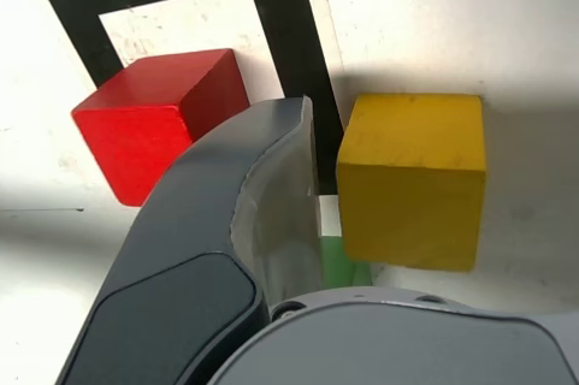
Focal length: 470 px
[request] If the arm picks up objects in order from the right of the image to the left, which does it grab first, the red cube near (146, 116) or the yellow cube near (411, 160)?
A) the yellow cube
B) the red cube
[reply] A)
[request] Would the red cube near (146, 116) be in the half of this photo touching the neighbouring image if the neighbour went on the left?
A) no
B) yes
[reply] B)
